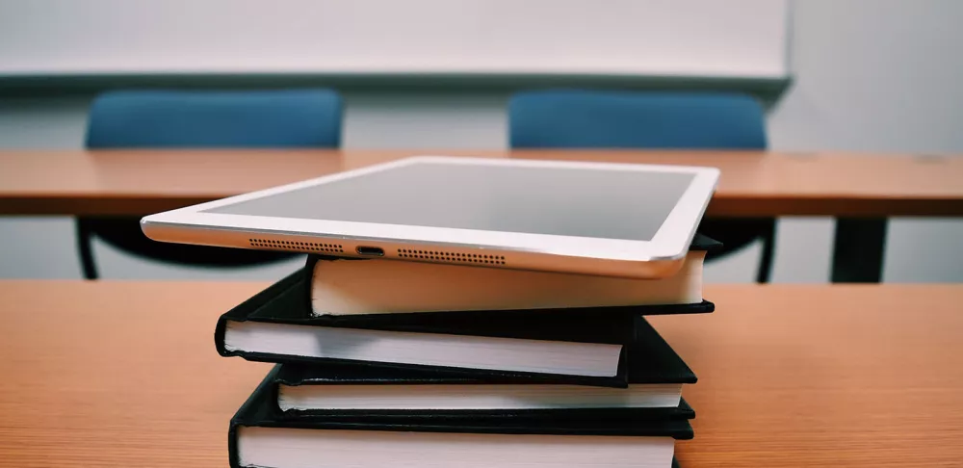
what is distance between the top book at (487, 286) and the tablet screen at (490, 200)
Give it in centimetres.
4.1 centimetres
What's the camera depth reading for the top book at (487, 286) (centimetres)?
24.9 centimetres
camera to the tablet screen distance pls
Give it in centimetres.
27.9 centimetres
